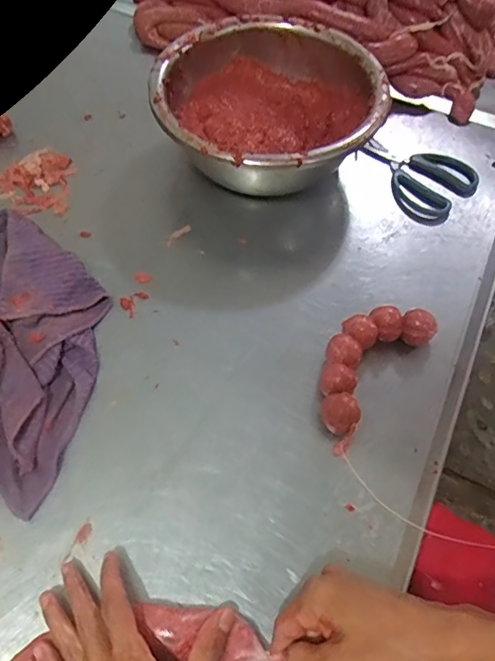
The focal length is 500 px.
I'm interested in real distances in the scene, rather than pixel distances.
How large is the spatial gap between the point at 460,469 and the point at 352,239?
921mm

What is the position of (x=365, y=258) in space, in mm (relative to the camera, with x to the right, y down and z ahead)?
(144, -88, 616)

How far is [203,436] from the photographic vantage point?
1.631 ft

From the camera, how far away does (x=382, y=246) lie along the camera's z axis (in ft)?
2.059

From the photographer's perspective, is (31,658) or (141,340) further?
(141,340)

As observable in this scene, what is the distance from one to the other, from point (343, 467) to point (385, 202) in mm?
359

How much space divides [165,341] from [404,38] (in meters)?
0.560

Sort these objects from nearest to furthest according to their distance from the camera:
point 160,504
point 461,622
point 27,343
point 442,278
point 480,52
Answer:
point 461,622 < point 160,504 < point 27,343 < point 442,278 < point 480,52

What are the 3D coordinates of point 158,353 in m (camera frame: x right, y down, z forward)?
(-0.095, 0.025, 0.538)

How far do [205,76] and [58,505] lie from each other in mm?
555

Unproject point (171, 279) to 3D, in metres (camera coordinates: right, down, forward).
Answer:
(-0.090, -0.060, 0.598)

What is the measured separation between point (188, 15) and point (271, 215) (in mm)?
378

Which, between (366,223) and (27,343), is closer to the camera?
(27,343)

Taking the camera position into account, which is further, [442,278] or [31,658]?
[442,278]

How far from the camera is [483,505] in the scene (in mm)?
1273

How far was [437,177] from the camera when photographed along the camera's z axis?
0.679 m

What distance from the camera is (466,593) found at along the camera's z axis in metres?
0.421

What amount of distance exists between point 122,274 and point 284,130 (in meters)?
0.304

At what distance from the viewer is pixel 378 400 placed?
0.524m

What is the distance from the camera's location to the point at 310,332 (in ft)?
1.830

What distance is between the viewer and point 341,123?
0.682m

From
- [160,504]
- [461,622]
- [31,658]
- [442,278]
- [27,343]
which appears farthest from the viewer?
[442,278]

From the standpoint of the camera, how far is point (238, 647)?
389 millimetres
